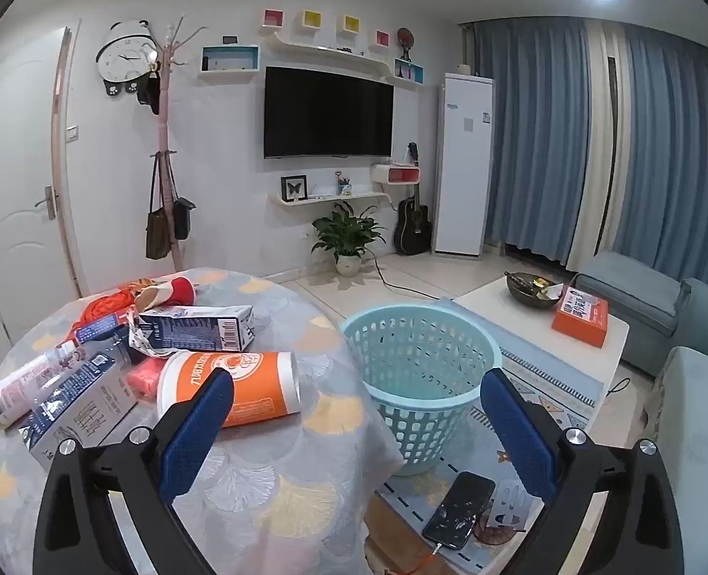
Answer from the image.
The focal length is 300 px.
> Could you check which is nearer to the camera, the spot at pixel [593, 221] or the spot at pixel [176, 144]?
The spot at pixel [176, 144]
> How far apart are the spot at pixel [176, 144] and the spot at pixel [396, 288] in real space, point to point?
Roughly 1.73 m
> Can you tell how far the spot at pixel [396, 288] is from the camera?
Roughly 2.09 m
